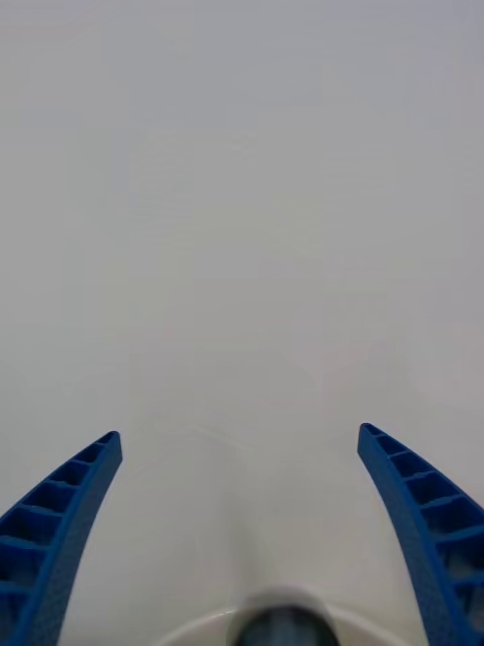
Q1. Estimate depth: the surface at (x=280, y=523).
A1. The z-distance from the camera to the surface at (x=280, y=523) is 8.5 inches.

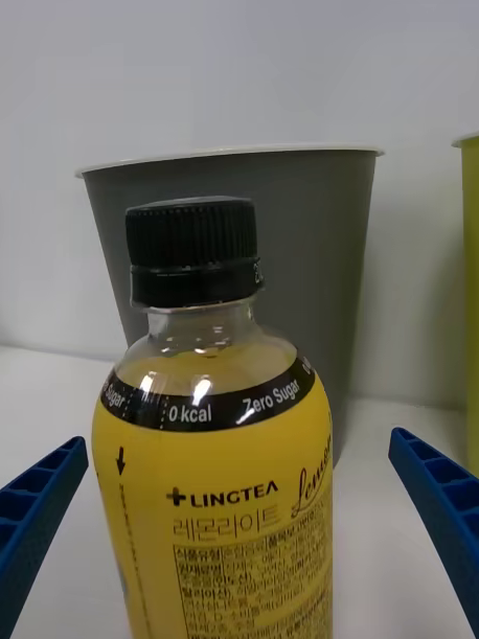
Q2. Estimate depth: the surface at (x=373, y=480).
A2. The z-distance from the camera to the surface at (x=373, y=480) is 11.8 inches.

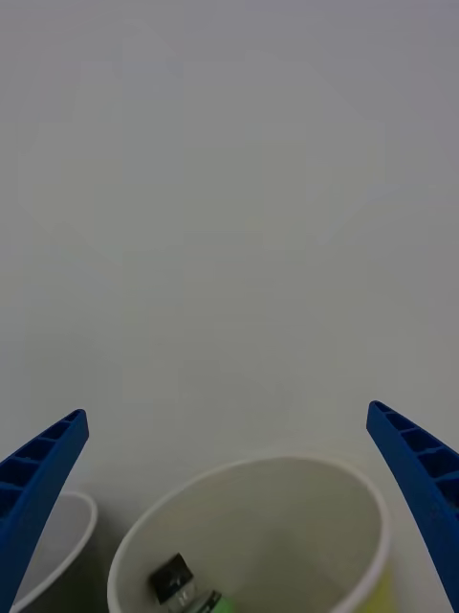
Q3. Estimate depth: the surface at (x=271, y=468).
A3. The z-distance from the camera to the surface at (x=271, y=468) is 14.3 inches.

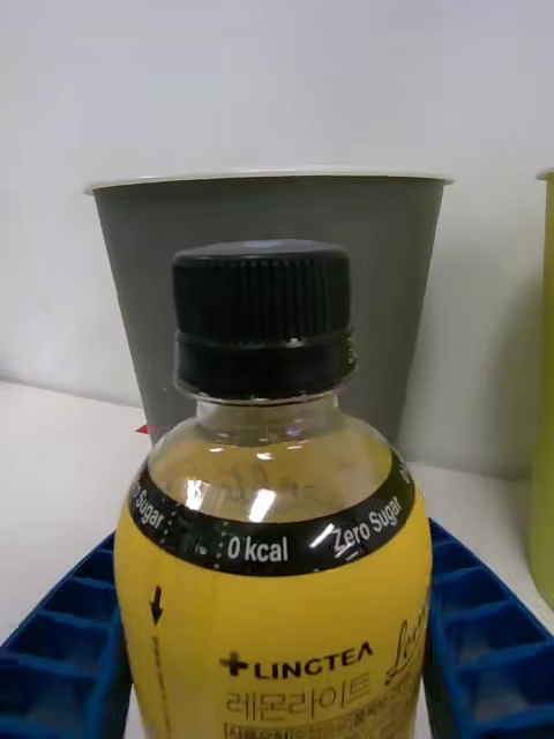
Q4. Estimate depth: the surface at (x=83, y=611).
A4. The z-distance from the camera to the surface at (x=83, y=611) is 4.2 inches.

